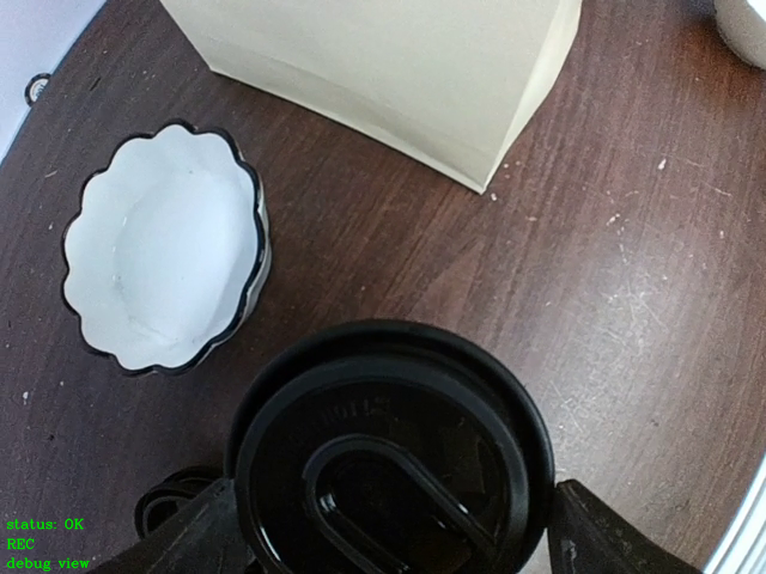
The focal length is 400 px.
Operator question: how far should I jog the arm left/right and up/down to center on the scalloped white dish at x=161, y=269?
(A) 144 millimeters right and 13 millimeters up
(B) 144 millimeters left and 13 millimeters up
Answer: (B)
